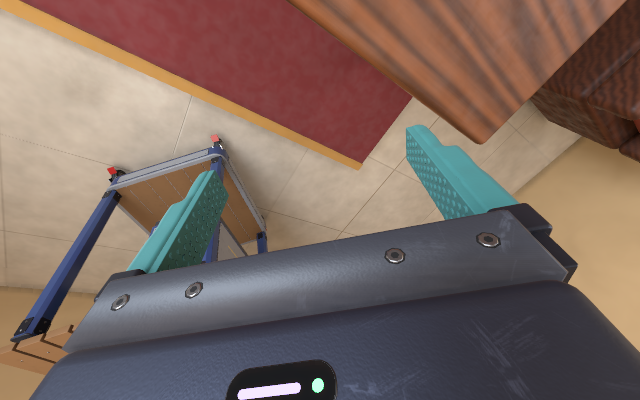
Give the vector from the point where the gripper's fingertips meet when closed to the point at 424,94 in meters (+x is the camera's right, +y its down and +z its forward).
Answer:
(0.213, -0.189, 0.358)

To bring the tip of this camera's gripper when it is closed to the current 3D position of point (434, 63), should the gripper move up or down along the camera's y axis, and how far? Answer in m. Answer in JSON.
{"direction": "up", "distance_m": 0.231}

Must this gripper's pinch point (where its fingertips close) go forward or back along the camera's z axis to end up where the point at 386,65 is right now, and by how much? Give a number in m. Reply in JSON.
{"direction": "forward", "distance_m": 0.306}

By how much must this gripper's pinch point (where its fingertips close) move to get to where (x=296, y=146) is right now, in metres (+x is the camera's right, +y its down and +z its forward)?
(-0.122, -0.269, 1.239)

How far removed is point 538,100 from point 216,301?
1942 millimetres

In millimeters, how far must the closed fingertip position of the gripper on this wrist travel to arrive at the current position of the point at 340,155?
1337

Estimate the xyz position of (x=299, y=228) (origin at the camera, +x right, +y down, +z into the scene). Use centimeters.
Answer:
(-14.5, 20.1, 180.5)

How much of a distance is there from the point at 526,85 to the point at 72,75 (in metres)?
1.473

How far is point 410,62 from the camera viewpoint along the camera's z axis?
1.518ft

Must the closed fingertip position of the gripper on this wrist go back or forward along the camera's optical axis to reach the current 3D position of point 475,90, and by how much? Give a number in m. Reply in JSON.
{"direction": "forward", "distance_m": 0.379}

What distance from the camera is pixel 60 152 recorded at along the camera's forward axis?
44.90 inches

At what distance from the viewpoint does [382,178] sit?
1.684 m

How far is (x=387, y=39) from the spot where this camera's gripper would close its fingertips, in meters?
0.391

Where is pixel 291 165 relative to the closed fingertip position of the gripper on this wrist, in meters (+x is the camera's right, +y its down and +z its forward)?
(-0.157, -0.175, 1.309)

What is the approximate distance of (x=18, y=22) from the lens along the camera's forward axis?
0.858 meters

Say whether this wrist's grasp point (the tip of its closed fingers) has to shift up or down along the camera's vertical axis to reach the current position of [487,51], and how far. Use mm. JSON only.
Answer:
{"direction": "up", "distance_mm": 259}

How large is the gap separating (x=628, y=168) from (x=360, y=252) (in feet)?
8.257

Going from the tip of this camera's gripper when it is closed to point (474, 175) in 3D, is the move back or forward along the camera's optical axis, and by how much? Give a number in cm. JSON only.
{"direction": "back", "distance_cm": 5.7}

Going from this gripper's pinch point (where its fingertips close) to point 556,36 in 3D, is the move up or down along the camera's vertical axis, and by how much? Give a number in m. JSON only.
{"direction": "up", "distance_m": 0.295}

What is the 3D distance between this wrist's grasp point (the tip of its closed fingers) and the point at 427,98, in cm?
46.6
